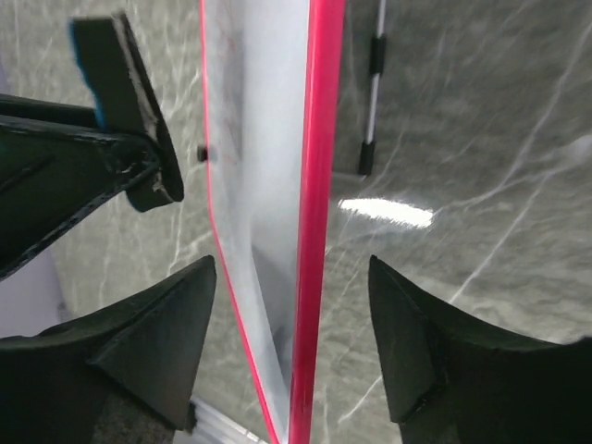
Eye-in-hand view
Find the left/right offset of the thin stand leg at (366, 159) relative to the tips of the gripper. Use metres. Tell me briefly.
Close to 0.054 m right.
Give the along-axis distance from the fingertip plane to the thin stand leg at (366, 159). Use metres. Tell me briefly.
The thin stand leg at (366, 159): 0.140 m.
